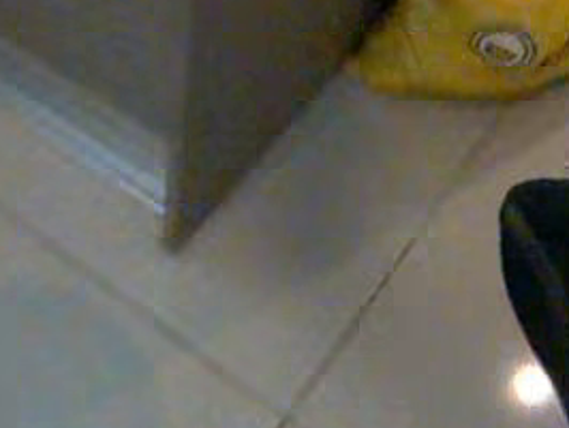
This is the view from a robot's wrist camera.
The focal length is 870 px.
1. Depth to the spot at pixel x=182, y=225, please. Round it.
Estimated at 0.83 m.
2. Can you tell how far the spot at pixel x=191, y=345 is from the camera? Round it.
Depth: 0.81 m.
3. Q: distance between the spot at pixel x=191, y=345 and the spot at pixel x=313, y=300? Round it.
My estimate is 0.12 m.
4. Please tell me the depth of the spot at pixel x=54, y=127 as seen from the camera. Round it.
The depth is 0.91 m.
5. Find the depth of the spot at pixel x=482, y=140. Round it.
0.97 m from the camera.
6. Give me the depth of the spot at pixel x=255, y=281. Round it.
Close to 0.85 m.
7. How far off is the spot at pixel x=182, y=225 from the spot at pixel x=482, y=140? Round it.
Best guess: 0.35 m.
